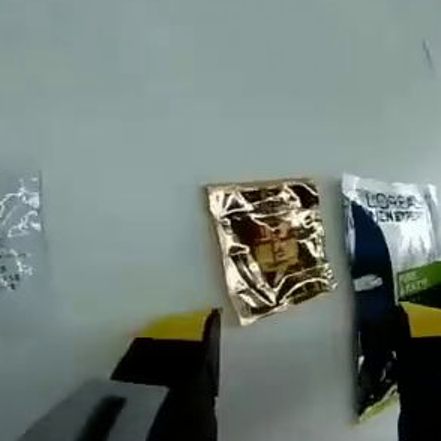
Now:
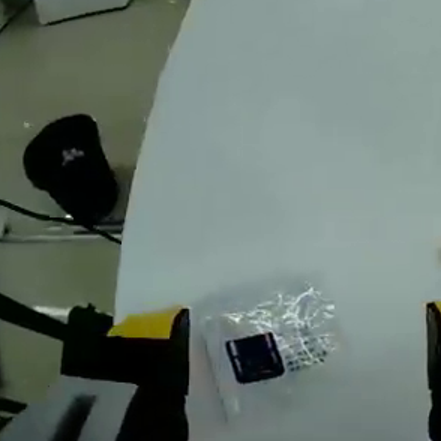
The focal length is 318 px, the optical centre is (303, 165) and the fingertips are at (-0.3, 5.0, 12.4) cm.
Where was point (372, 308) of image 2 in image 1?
[86, 235]
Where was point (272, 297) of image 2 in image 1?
out of view
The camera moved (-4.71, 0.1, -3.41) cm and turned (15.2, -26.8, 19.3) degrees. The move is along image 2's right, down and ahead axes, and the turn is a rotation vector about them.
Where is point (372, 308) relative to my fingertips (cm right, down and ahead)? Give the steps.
In image 1: (86, 235)
Lens distortion: too large to triangulate
Depth ≈ 13.6 cm
Right of the camera ≈ 3.2 cm
Down from the camera ≈ 6.7 cm
From the fingertips = (right, down, depth) - fingertips = (3.2, 6.7, 13.6) - (-0.3, 5.0, 12.4) = (3.5, 1.7, 1.2) cm
Would closing now pinch that exact spot? maybe
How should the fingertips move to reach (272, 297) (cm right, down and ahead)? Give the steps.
In image 1: out of view, so can't triangulate
Depth ≈ 13.5 cm
Right of the camera ≈ -1.4 cm
Down from the camera ≈ 6.0 cm
From the fingertips = (right, down, depth) - fingertips = (-1.4, 6.0, 13.5) - (-0.3, 5.0, 12.4) = (-1.1, 1.0, 1.1) cm
Would closing now pinch that exact spot? maybe
